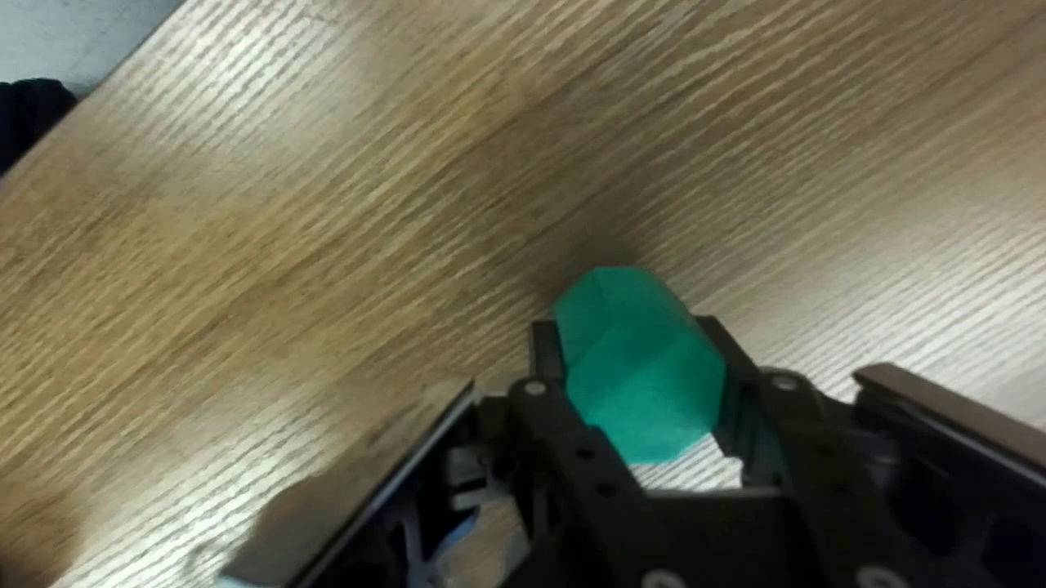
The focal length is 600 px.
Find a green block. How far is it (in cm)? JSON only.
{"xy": [644, 362], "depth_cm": 14.0}
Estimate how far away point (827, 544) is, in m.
0.076
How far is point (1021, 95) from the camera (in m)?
0.173
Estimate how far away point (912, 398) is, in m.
0.119
